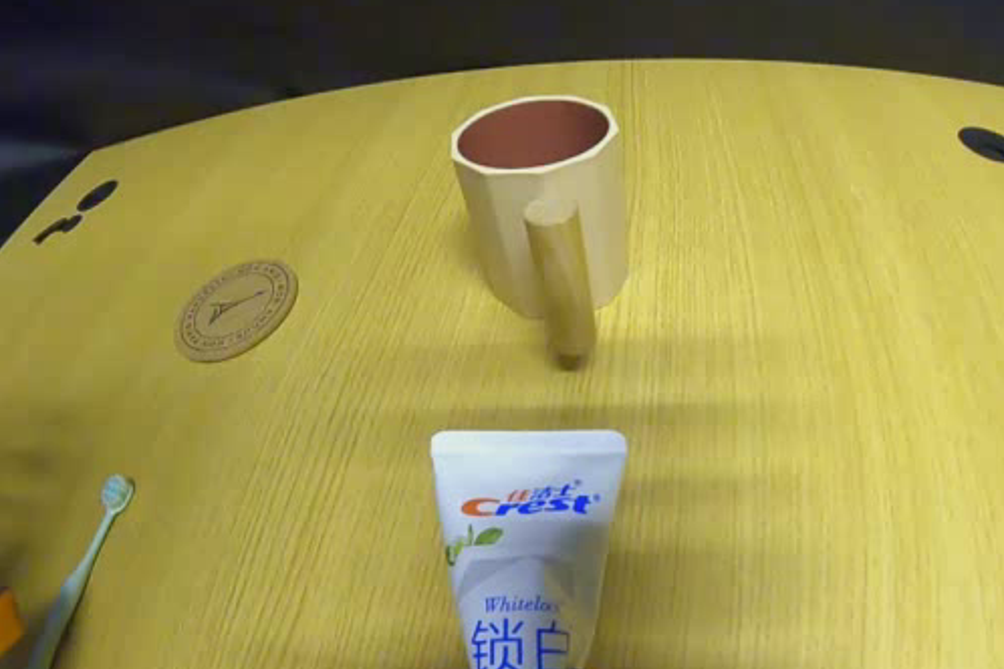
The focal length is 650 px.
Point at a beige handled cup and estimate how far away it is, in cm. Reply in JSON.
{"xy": [535, 148], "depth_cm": 31.4}
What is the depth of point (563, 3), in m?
0.45
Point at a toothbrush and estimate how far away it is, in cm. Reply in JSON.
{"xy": [113, 490], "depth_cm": 31.9}
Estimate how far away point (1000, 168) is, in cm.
34.8
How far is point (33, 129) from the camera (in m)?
0.59
